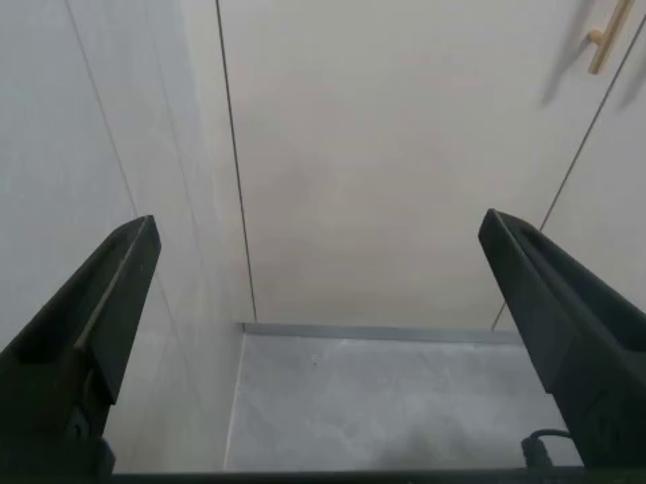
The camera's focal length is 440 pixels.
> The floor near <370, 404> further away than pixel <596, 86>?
yes
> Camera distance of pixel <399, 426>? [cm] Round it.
about 76 centimeters
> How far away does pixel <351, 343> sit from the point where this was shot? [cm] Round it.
about 85 centimeters
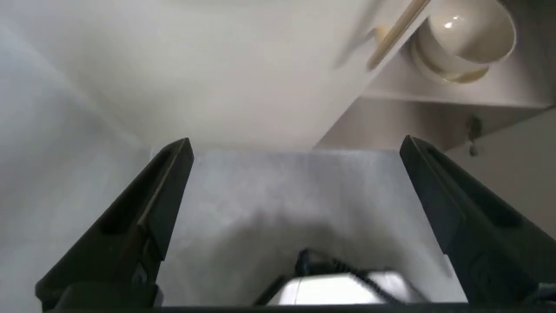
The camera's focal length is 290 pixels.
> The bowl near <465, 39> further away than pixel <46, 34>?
yes
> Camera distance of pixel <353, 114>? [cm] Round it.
about 76 centimeters
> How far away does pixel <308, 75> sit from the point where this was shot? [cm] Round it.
about 35 centimeters
